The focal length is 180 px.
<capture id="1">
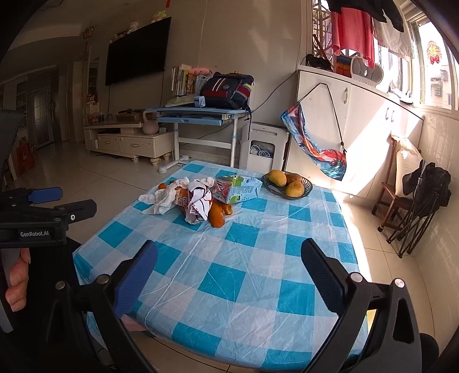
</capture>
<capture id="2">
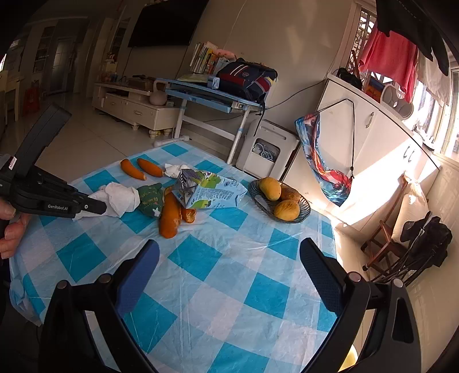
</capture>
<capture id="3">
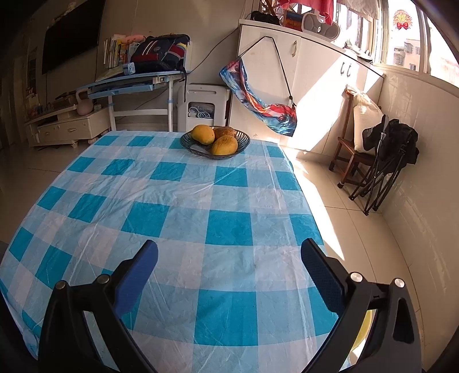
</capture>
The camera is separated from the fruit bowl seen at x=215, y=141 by 35cm.
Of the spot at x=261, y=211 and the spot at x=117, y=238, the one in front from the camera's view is the spot at x=117, y=238.
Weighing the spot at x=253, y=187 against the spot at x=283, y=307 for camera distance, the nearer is the spot at x=283, y=307.
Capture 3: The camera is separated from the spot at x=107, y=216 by 20cm.
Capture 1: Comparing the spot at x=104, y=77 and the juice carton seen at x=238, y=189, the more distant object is the spot at x=104, y=77.
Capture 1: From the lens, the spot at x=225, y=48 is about 123cm away.
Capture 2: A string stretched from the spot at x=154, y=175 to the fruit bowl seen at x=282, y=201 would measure 27cm.
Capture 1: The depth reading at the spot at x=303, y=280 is 23cm.
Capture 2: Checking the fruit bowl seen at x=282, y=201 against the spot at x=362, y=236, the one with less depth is the fruit bowl seen at x=282, y=201.
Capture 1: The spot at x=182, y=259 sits 26cm from the camera.
